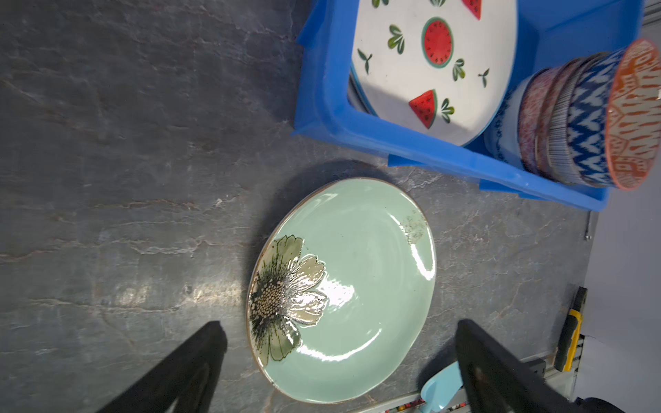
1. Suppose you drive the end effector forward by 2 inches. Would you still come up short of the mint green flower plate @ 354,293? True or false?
True
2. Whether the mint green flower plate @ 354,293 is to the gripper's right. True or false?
True
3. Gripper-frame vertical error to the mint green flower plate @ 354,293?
Down: 3.6 inches
